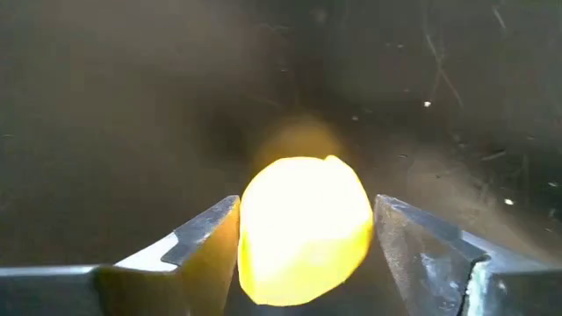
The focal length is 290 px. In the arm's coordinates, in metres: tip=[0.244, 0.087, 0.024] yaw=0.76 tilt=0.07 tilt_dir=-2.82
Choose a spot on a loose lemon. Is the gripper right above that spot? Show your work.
Loose lemon: at (302, 229)
Spot straight below the gripper: (313, 207)
Error right in the image ≈ -0.003 m
Error up in the image ≈ -0.004 m
Image right, in the arm's axes = (cos(yaw), sin(yaw)) = (cos(0.76), sin(0.76)) = (0.725, 0.689)
Image up, in the arm's axes = (-sin(yaw), cos(yaw)) = (-0.689, 0.725)
Move = error right × image right + error up × image up = -0.003 × (0.725, 0.689) + (-0.004) × (-0.689, 0.725) = (0.001, -0.005) m
Target = tip + move = (0.244, 0.087) + (0.001, -0.005) = (0.245, 0.082) m
Distance to move = √(0.001² + (-0.005)²) = 0.005 m
Lined up (within 0.02 m)? 0.005 < 0.02, so yes
